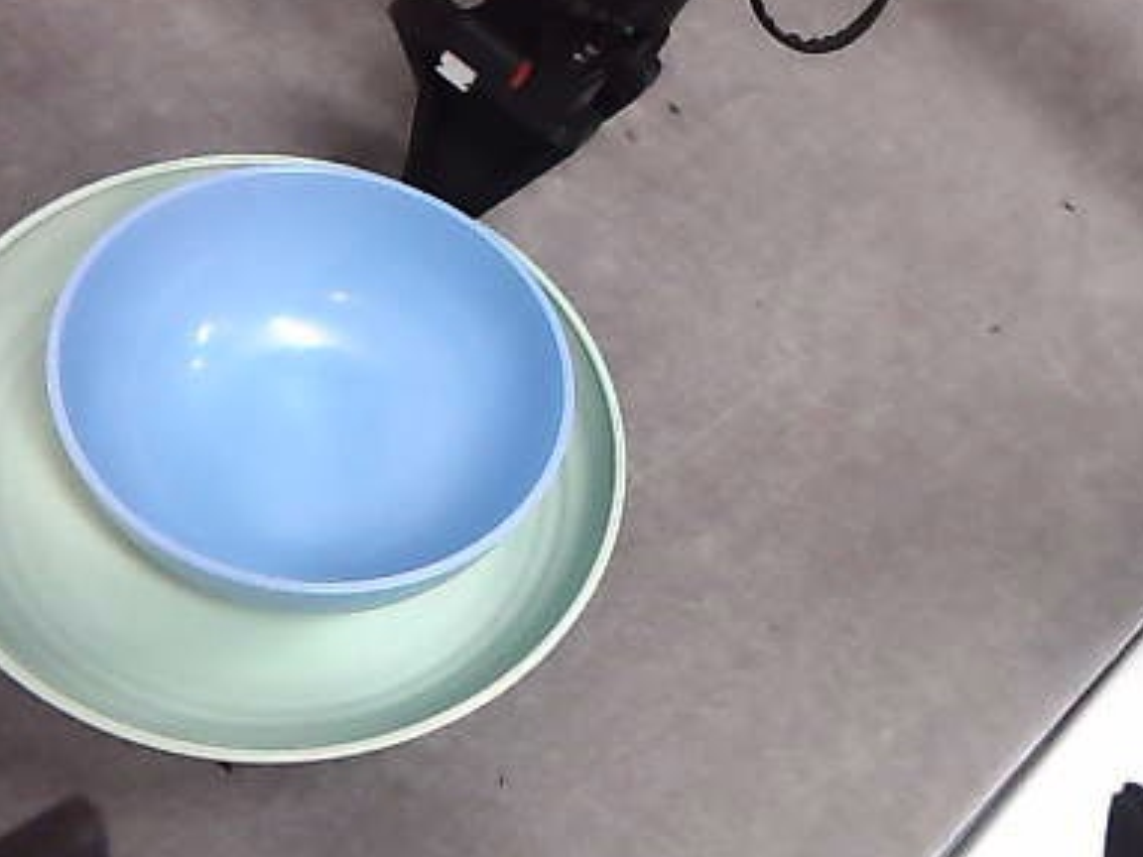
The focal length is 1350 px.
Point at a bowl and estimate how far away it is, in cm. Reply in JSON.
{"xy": [305, 370], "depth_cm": 39.7}
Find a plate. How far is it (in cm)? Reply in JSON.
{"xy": [28, 593], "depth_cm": 34.0}
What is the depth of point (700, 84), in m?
0.53
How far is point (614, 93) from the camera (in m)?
0.43
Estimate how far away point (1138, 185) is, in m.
0.56
